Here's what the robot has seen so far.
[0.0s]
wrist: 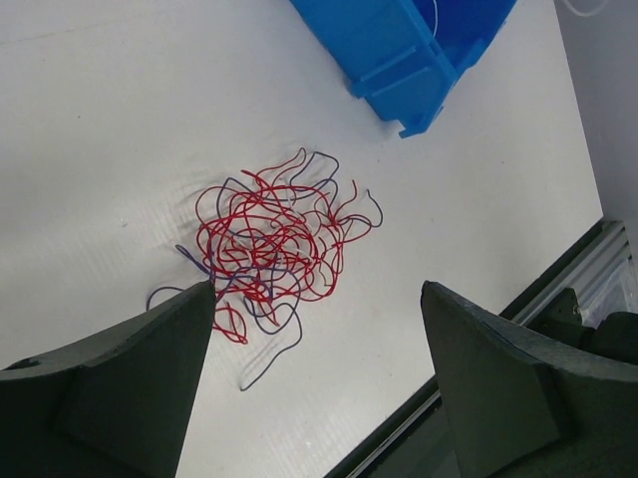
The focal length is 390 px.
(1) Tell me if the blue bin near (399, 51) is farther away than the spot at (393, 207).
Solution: No
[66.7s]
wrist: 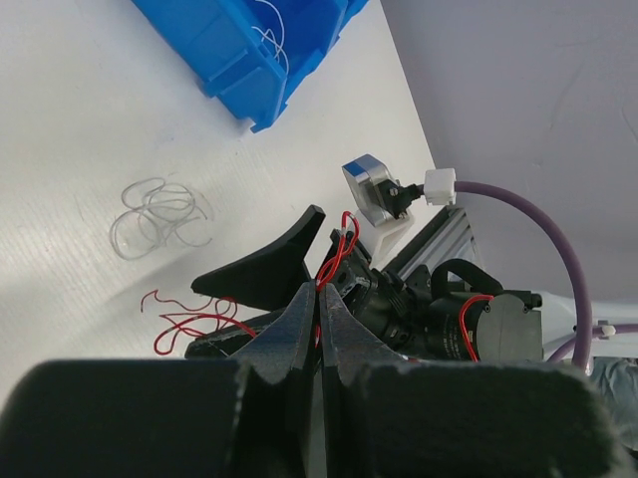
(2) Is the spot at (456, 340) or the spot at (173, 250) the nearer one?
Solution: The spot at (456, 340)
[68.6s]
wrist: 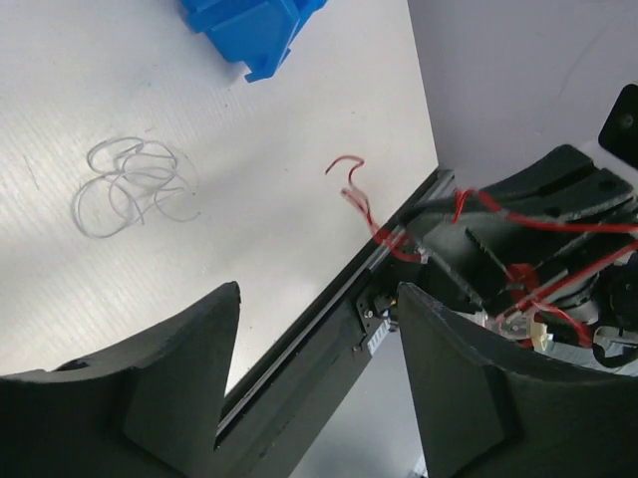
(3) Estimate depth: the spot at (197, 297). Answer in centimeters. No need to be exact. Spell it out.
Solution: Thirty-eight centimetres
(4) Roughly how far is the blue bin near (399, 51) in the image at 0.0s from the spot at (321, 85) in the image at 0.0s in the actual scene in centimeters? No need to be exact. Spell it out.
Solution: Nine centimetres
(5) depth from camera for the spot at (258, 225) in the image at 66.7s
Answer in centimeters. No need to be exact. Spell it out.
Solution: Forty-eight centimetres
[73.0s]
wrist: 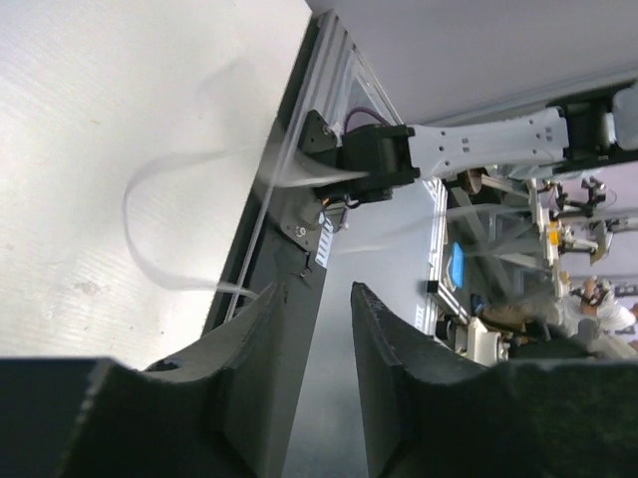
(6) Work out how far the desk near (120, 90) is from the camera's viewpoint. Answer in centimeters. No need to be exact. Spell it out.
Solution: Thirty-three centimetres
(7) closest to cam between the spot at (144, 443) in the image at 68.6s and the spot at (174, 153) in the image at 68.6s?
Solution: The spot at (144, 443) in the image at 68.6s
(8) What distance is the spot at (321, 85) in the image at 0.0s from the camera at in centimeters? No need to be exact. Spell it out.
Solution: Thirty-eight centimetres
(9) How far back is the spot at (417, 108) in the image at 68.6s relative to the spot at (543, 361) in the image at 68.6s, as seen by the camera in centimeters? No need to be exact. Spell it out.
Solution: Sixty centimetres
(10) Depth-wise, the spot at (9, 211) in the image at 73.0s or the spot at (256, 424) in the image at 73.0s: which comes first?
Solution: The spot at (256, 424) in the image at 73.0s
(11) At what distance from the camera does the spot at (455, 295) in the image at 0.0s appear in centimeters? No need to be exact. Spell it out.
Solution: Twelve centimetres
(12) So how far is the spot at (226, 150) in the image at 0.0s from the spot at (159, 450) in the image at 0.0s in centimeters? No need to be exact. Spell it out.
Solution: Twenty-seven centimetres
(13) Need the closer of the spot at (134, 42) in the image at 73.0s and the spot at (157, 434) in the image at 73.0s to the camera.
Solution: The spot at (157, 434) in the image at 73.0s
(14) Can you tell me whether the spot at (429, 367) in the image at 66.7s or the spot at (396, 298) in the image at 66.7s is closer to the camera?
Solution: The spot at (429, 367) in the image at 66.7s
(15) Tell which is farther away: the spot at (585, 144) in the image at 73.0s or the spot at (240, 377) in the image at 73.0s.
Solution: The spot at (585, 144) in the image at 73.0s
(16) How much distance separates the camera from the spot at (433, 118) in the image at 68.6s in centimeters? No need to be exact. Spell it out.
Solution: Seventy-six centimetres
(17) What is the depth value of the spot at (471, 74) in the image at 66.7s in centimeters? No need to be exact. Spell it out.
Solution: Seventy centimetres
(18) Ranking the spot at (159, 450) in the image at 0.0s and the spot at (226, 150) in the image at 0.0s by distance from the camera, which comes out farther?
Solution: The spot at (226, 150) in the image at 0.0s
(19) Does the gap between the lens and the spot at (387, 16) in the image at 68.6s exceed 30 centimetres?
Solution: Yes
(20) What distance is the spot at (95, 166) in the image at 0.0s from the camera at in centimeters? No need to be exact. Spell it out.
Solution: Twenty-eight centimetres
